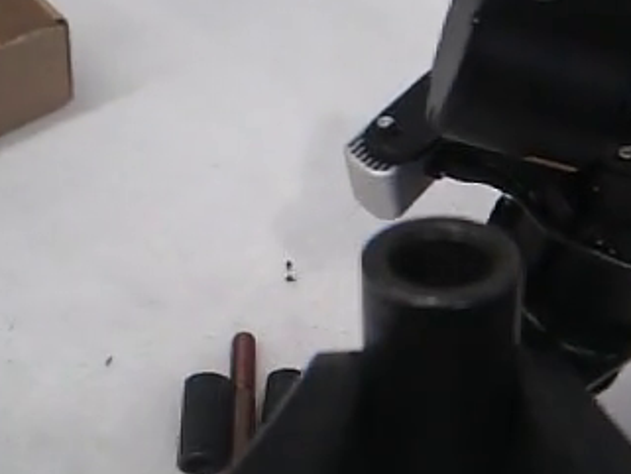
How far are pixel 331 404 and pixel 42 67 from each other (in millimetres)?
376

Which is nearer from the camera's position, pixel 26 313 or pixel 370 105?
pixel 26 313

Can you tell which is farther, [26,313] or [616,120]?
[26,313]

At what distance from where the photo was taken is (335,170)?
1.525 ft

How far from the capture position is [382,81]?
0.508 m

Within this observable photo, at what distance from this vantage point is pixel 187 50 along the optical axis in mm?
505

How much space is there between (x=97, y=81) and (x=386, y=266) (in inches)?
15.93

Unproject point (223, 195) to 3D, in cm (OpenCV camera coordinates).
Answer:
(-4.2, -1.9, 44.8)

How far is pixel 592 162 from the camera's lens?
25.3 cm

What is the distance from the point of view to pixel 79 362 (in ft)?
1.281

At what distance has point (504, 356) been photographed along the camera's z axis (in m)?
0.102

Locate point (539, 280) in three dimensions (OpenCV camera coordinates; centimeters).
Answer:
(6.8, 1.3, 29.1)

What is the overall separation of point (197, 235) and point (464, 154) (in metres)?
0.173

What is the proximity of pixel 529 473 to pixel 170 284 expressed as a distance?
328 mm

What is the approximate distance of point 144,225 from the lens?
43.4 cm

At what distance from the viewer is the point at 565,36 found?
227 millimetres

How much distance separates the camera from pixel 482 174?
0.289m

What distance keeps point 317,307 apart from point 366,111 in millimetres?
124

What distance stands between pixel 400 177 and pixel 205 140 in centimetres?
19.6

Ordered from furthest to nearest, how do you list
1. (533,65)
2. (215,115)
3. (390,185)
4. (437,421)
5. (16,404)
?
(215,115) > (16,404) > (390,185) > (533,65) > (437,421)

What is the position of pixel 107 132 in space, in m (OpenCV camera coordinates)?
(-0.096, -0.049, 0.464)

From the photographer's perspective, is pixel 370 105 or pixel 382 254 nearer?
pixel 382 254

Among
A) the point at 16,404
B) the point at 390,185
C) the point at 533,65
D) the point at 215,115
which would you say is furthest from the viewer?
the point at 215,115
